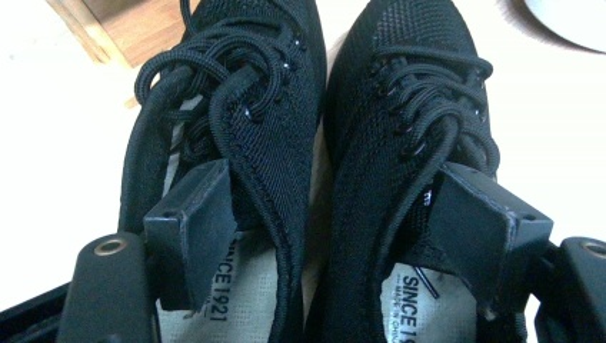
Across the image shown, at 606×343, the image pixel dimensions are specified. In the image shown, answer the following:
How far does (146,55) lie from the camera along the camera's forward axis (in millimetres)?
229

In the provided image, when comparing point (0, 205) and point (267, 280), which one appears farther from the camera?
point (0, 205)

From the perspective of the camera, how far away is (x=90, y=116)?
0.220 m

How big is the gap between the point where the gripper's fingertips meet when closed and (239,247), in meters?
0.065

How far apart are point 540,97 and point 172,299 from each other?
276 mm

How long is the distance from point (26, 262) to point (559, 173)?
34.9cm

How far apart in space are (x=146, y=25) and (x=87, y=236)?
0.531 ft

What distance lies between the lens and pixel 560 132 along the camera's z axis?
221 millimetres

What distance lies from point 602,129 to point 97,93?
366mm

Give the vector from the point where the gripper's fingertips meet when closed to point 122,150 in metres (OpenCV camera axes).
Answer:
(-0.134, -0.022, 0.098)

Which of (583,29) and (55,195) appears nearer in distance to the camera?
(55,195)

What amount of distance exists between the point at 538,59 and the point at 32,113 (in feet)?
1.252

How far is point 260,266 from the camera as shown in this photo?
152 mm

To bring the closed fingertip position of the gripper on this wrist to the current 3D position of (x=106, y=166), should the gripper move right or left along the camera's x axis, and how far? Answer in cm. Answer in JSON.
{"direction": "left", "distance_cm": 14.2}

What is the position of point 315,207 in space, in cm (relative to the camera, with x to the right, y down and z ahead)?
(0.8, 2.3, 20.1)

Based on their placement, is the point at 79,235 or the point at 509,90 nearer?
the point at 79,235

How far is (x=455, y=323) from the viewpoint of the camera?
14.2cm

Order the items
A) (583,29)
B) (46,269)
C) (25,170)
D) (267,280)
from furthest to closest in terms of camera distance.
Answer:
(583,29)
(25,170)
(46,269)
(267,280)

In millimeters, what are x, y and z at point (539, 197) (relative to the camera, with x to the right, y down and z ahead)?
(158, 17, 206)

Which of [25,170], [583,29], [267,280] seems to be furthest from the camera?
[583,29]

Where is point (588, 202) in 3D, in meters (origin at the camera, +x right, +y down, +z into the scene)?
(0.190, 0.020, 0.205)

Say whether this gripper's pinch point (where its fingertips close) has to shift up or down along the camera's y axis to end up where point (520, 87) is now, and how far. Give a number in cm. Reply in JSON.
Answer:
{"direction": "up", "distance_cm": 7.1}

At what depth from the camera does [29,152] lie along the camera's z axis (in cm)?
21.0

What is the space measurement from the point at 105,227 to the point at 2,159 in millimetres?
90

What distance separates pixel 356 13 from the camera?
25.5cm

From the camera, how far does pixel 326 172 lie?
0.209m

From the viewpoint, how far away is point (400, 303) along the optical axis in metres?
0.149
